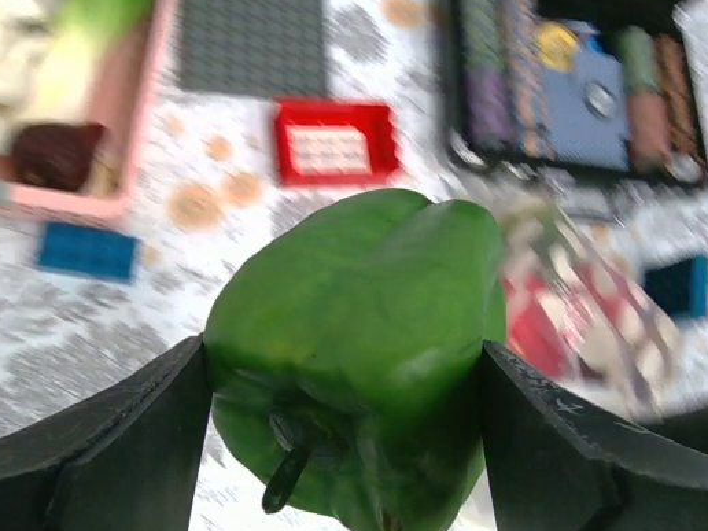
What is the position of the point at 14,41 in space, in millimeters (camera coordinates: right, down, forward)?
(-200, -131, 345)

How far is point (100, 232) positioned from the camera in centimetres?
41.0

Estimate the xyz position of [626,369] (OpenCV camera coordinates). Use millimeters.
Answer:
(207, 79, 445)

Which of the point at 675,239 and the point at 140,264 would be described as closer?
the point at 140,264

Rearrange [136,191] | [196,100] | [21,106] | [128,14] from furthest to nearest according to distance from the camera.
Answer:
[196,100] > [136,191] > [128,14] > [21,106]

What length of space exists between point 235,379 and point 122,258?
1.034 ft

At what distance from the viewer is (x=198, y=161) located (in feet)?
1.531

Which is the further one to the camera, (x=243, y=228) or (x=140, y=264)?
(x=243, y=228)

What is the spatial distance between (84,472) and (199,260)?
0.384 metres

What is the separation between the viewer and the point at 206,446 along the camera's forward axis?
1.360 ft

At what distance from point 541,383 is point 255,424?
6.6 cm

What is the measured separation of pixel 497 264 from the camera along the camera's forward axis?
0.155 m

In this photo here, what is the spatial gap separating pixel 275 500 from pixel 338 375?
0.110 feet

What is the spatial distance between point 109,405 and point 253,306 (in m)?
0.041

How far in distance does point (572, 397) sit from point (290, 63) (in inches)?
18.09

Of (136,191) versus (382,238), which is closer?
(382,238)

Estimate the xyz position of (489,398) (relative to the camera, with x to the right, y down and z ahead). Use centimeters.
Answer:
(3.0, 2.9, 12.9)

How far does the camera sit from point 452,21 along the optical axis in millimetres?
550

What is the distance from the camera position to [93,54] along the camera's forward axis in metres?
0.401

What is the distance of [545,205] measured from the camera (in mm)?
456

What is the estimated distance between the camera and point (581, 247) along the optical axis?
446 millimetres

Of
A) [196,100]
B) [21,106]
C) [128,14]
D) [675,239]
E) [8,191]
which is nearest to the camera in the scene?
[8,191]

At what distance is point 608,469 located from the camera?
70 millimetres
